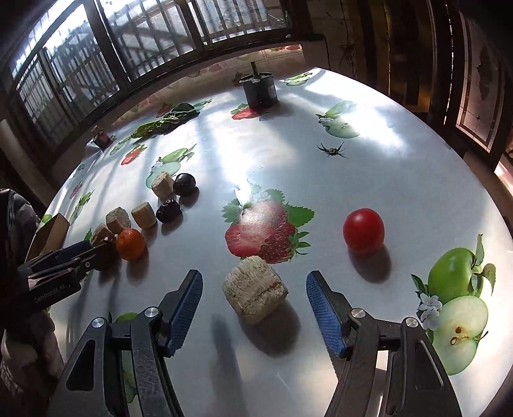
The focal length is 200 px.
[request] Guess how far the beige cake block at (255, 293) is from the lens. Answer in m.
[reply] Close to 0.099 m.
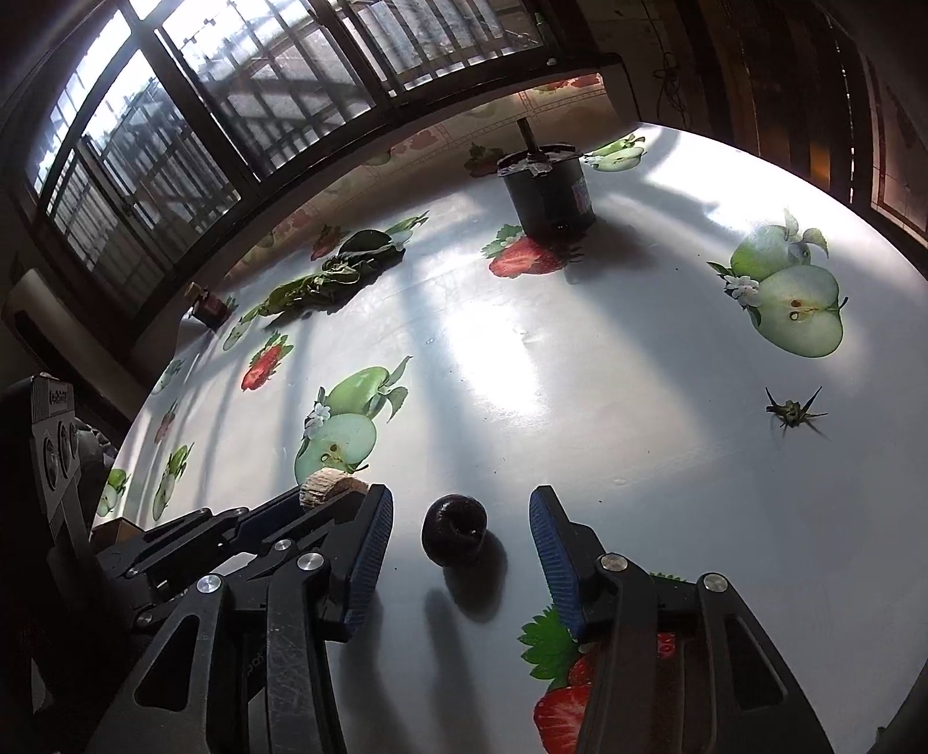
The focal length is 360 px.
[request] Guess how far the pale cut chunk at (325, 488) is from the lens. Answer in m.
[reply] Close to 0.150 m.
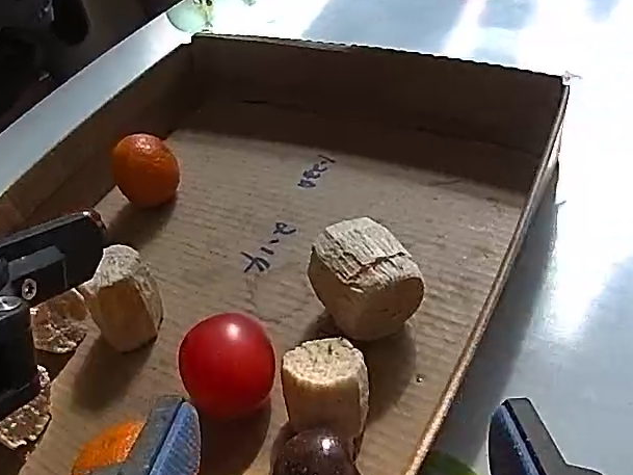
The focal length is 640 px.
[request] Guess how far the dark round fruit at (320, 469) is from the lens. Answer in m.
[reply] Close to 0.155 m.
